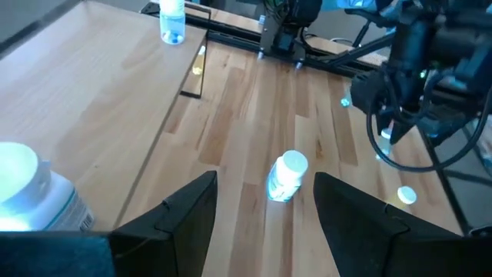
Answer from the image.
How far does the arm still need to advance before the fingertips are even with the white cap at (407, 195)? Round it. Approximately 0.24 metres
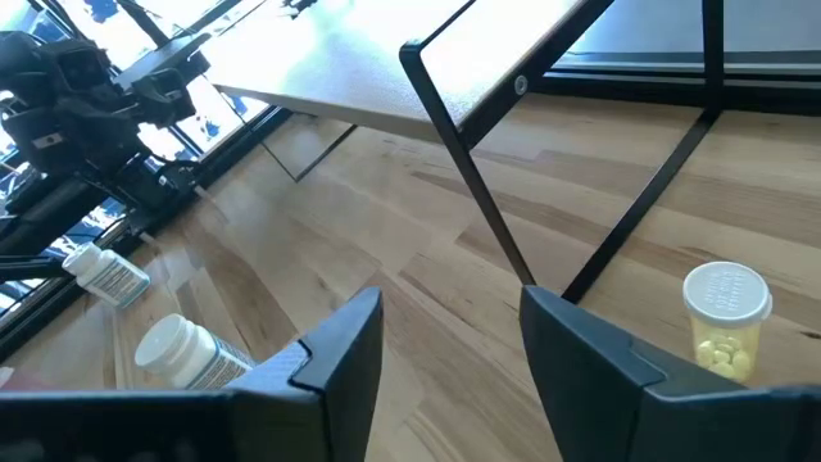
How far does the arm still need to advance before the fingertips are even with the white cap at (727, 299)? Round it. Approximately 0.04 metres
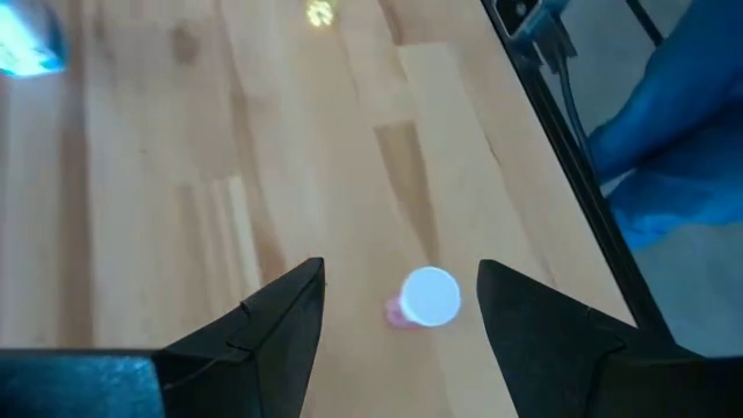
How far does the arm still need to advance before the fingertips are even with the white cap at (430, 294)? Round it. Approximately 0.05 metres
